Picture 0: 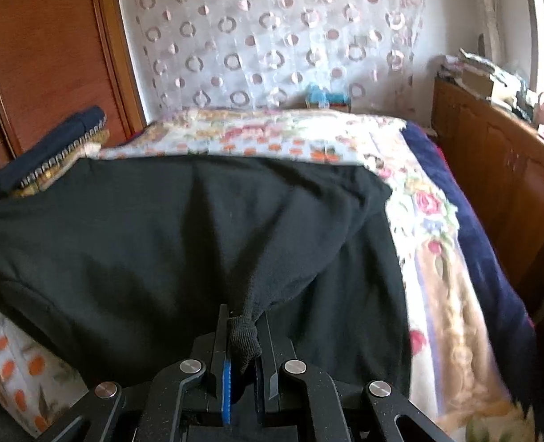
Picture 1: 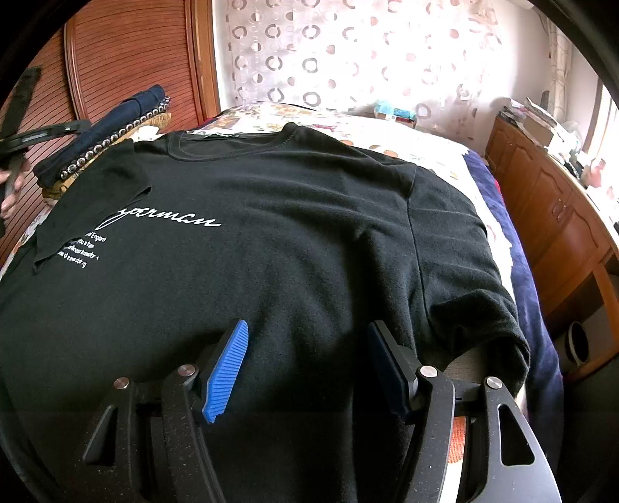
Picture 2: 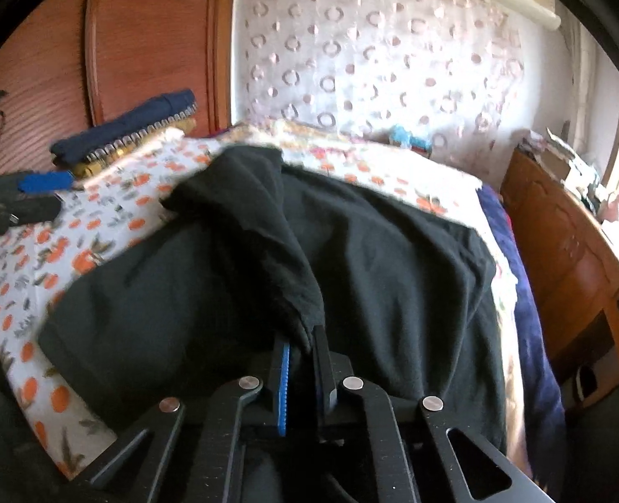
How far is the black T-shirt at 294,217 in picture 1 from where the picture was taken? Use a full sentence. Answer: The black T-shirt at 294,217 in picture 1 sits 21 centimeters from the camera.
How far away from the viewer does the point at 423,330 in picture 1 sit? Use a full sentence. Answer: In camera coordinates, the point at 423,330 in picture 1 has a depth of 14 centimeters.
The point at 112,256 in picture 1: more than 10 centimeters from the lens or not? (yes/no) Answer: Yes.
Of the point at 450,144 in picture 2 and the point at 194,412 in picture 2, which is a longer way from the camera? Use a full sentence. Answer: Ranking the point at 450,144 in picture 2 and the point at 194,412 in picture 2 by depth, the farther comes out as the point at 450,144 in picture 2.
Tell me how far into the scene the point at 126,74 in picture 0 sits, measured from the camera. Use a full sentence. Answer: The camera's distance to the point at 126,74 in picture 0 comes out to 176 centimeters.
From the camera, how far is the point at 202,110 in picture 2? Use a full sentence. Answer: The distance between the lens and the point at 202,110 in picture 2 is 111 centimeters.
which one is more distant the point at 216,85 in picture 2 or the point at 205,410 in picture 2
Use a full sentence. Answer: Comparing how far the point at 216,85 in picture 2 and the point at 205,410 in picture 2 are from the camera, the farther is the point at 216,85 in picture 2.
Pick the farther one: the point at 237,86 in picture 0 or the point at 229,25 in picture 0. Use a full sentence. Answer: Of the point at 237,86 in picture 0 and the point at 229,25 in picture 0, the more remote from the camera is the point at 237,86 in picture 0.
